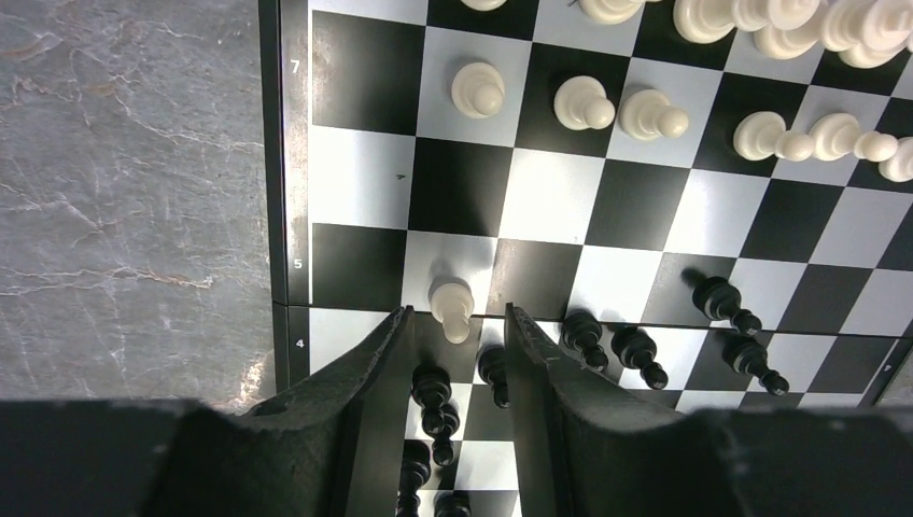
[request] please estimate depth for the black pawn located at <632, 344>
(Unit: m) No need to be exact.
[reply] 0.18 m.
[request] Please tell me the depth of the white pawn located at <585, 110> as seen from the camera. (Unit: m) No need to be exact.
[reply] 0.13 m.
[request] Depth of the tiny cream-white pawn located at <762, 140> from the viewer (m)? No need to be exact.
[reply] 0.15 m.
